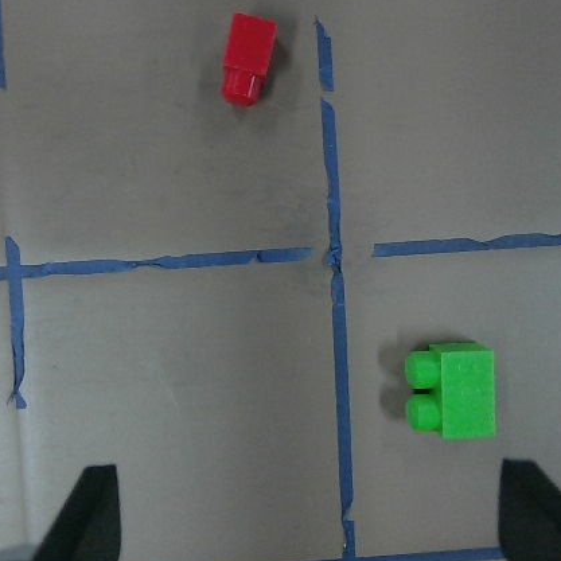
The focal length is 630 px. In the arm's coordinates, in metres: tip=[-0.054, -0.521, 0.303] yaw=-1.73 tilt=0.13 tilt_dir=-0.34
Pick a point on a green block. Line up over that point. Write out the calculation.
Green block: at (452, 390)
Where the gripper would land: (268, 334)
Offset right in the image ≈ 0.127 m
Offset up in the image ≈ -0.038 m
Image right, in the arm's axes = (cos(yaw), sin(yaw)) = (cos(-1.73), sin(-1.73)) = (-0.159, -0.987)
Image up, in the arm's axes = (-sin(yaw), cos(yaw)) = (0.987, -0.159)
Move = offset right × image right + offset up × image up = 0.127 × (-0.159, -0.987) + (-0.038) × (0.987, -0.159) = (-0.058, -0.119) m
Goal = tip + move = (-0.054, -0.521) + (-0.058, -0.119) = (-0.112, -0.640) m
Distance to move = √((-0.058)² + (-0.119)²) = 0.132 m
Lined up already (within 0.02 m)? 0.132 ≥ 0.02, so no
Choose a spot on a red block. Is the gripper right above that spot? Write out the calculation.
Red block: at (248, 59)
Where the gripper would land: (268, 334)
Offset right in the image ≈ -0.011 m
Offset up in the image ≈ 0.193 m
Image right, in the arm's axes = (cos(yaw), sin(yaw)) = (cos(-1.73), sin(-1.73)) = (-0.159, -0.987)
Image up, in the arm's axes = (-sin(yaw), cos(yaw)) = (0.987, -0.159)
Move = offset right × image right + offset up × image up = -0.011 × (-0.159, -0.987) + 0.193 × (0.987, -0.159) = (0.192, -0.020) m
Goal = tip + move = (-0.054, -0.521) + (0.192, -0.020) = (0.138, -0.541) m
Distance to move = √(0.192² + (-0.020)²) = 0.193 m
Lined up (within 0.02 m)? 0.193 ≥ 0.02, so no
